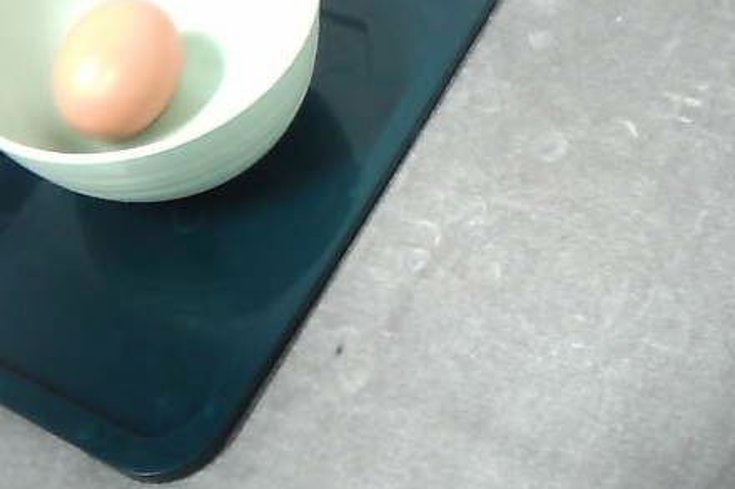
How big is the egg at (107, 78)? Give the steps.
Physical span ~ 5.5 cm
Edges: (66, 119), (169, 17)
Span in the image = sqrt((169 - 66)**2 + (119 - 17)**2) = 145 px
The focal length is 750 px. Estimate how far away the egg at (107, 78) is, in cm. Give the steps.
Depth = focal length * physical span / span in the image = 750 * 5.5 / 145 = 28.4 cm
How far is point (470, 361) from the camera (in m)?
0.26
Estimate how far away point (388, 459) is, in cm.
25.2
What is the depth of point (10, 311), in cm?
28.4
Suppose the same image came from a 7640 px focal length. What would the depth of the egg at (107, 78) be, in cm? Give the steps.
Depth = focal length * physical span / span in the image = 7640 * 5.5 / 145 = 289.8 cm
